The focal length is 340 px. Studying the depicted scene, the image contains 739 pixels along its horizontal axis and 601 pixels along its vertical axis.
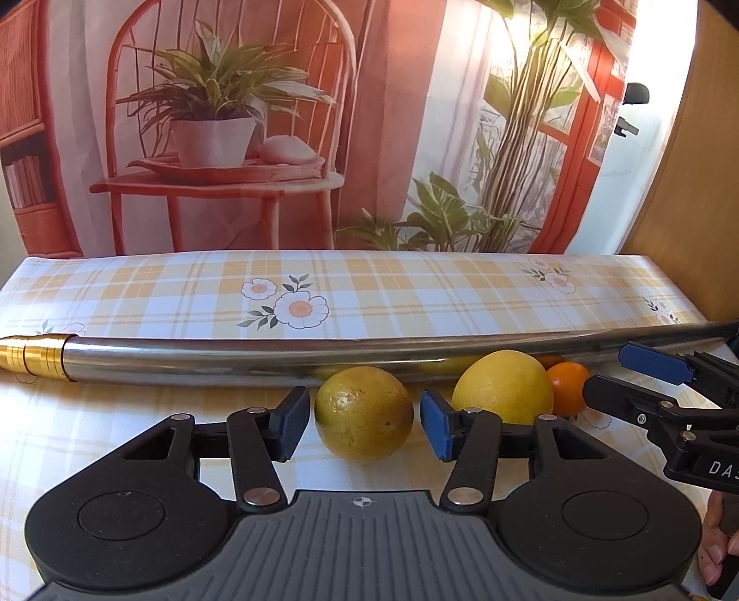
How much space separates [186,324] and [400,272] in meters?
0.178

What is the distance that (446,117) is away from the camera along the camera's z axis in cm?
47.7

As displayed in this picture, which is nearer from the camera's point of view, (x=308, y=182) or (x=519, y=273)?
(x=519, y=273)

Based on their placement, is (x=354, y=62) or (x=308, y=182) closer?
(x=354, y=62)

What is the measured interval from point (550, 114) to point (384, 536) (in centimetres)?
64.5

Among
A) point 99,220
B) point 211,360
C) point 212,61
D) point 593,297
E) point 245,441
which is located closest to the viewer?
point 245,441

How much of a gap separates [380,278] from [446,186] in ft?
1.177

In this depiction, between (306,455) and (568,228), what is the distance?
0.689 meters

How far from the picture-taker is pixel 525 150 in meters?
0.512

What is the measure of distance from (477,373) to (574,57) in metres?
0.598

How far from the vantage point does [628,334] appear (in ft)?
0.749

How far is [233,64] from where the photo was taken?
1.243ft

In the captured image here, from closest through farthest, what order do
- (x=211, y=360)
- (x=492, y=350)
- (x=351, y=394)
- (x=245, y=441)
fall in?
(x=245, y=441) → (x=351, y=394) → (x=211, y=360) → (x=492, y=350)

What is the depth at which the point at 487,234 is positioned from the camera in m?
0.618

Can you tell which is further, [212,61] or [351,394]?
[212,61]

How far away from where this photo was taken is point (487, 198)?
0.578 meters

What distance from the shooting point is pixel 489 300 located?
0.283m

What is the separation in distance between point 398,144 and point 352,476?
0.500 m

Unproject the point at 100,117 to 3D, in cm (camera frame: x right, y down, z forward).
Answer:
(-43.3, -32.2, 37.6)

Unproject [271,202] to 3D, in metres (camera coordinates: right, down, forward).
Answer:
(-0.153, -0.183, 0.547)

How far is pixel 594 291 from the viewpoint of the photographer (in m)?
0.324

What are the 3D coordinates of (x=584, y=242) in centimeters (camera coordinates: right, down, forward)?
(54.2, -17.1, 71.0)

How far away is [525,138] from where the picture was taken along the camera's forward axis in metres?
0.498
